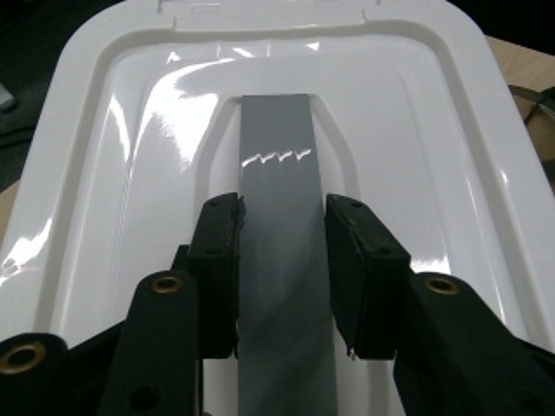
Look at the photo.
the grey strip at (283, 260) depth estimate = 95 mm
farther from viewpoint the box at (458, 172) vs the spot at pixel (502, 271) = The box at (458, 172)
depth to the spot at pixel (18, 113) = 1406 mm
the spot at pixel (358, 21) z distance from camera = 174 mm
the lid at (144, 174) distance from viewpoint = 140 mm
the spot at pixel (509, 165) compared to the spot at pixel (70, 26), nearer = The spot at pixel (509, 165)
